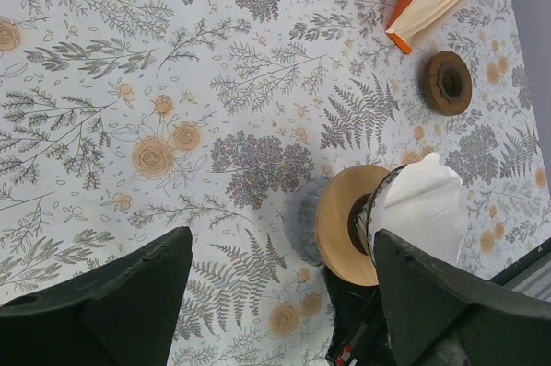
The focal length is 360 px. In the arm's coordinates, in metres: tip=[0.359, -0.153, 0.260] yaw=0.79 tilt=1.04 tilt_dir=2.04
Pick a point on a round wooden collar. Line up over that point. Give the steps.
Round wooden collar: pixel (348, 190)
Spot straight below the gripper: (166, 226)
Offset right in the picture: about 0.147 m
Offset up in the picture: about 0.038 m
Picture right, in the arm's axes = (cos(yaw), sin(yaw)) = (cos(0.79), sin(0.79)) = (0.704, 0.710)
Picture up, in the arm's axes = (-sin(yaw), cos(yaw)) = (-0.710, 0.704)
Move = offset right * picture right + offset up * picture up = 0.147 * (0.704, 0.710) + 0.038 * (-0.710, 0.704) = (0.077, 0.131) m
New position = tip + move = (0.359, -0.153) + (0.077, 0.131) = (0.436, -0.022) m
Length of the move = sqrt(0.077^2 + 0.131^2) = 0.152 m
Lined up to begin with (within 0.02 m)? 0.152 >= 0.02, so no
